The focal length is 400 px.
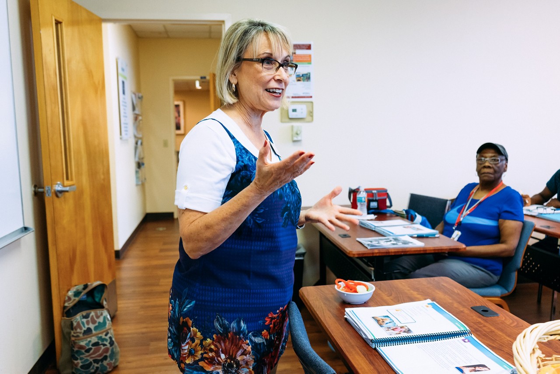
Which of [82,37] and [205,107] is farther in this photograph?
[205,107]

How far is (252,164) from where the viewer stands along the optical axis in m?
1.08

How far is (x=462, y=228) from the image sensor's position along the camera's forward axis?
251cm

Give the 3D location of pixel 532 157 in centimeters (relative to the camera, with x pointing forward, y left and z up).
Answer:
(363, -227, 26)

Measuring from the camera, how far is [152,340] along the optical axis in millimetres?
2729

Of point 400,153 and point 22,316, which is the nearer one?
point 22,316

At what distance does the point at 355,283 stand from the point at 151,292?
2.67 metres

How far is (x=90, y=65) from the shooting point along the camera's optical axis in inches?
113

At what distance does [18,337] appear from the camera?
206cm

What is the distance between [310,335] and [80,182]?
185 cm

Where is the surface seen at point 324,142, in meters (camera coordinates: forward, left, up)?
(3.40, -0.37, 0.37)

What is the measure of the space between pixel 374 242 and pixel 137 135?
16.0ft

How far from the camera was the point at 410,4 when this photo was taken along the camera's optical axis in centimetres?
336

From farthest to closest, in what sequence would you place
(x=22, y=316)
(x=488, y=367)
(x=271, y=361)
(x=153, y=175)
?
(x=153, y=175) → (x=22, y=316) → (x=271, y=361) → (x=488, y=367)

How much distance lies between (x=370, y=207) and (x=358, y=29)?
1471 millimetres

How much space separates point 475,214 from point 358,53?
64.7 inches

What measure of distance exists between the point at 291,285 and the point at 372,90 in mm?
2548

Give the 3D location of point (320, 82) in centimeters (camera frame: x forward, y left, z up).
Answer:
(333, -34, 85)

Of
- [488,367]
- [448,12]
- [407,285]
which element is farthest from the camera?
[448,12]

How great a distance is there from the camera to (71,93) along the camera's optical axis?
2547 millimetres

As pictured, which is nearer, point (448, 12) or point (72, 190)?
point (72, 190)

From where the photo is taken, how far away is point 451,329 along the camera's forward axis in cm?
108

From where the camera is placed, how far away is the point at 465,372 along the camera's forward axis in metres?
0.89
